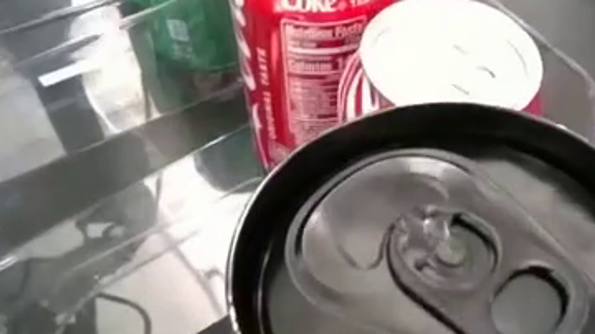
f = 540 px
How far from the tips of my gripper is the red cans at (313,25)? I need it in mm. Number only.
125
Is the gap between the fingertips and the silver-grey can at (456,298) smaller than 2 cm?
No.
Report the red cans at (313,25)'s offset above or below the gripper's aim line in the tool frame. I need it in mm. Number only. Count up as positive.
56
